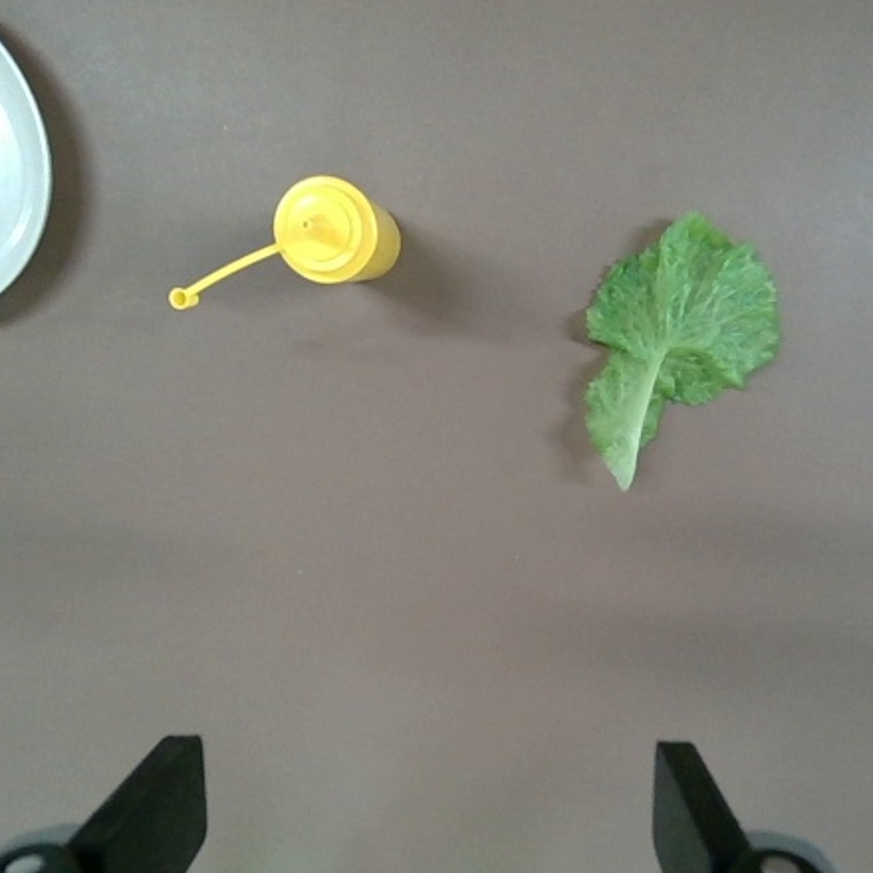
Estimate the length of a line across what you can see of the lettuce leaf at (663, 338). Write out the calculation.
Physical size ~ 14.7 cm
Opposite edges: (586, 408), (757, 254)
Size in the image = sqrt((757 - 586)**2 + (408 - 254)**2) = 230 px
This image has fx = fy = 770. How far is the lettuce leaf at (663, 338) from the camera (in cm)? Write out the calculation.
Distance = focal length * physical size / size in the image = 770 * 14.7 / 230 = 49.2 cm
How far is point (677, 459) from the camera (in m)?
0.530
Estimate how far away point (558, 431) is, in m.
0.524
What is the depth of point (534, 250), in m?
0.494
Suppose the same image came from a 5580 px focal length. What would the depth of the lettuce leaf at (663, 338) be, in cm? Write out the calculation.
Distance = focal length * physical size / size in the image = 5580 * 14.7 / 230 = 356.6 cm
